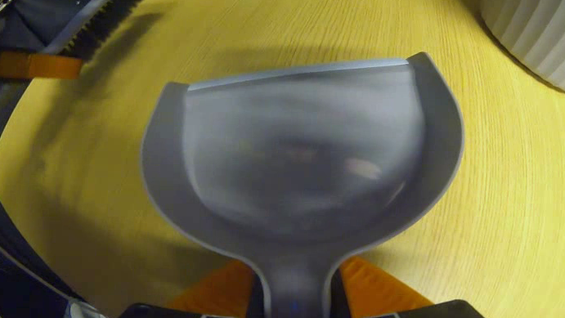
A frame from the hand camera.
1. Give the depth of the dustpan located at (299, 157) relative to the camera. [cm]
In this image, the depth of the dustpan located at (299, 157) is roughly 16.9 cm.
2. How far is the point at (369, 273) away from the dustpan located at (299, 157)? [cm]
The point at (369, 273) and the dustpan located at (299, 157) sit about 9.2 cm from each other.
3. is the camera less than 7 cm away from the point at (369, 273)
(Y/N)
N
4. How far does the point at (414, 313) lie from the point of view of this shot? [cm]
The depth of the point at (414, 313) is 6.7 cm.
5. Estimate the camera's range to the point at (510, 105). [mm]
The distance between the lens and the point at (510, 105) is 158 mm.
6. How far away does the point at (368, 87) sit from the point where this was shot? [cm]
In this image, the depth of the point at (368, 87) is roughly 16.9 cm.
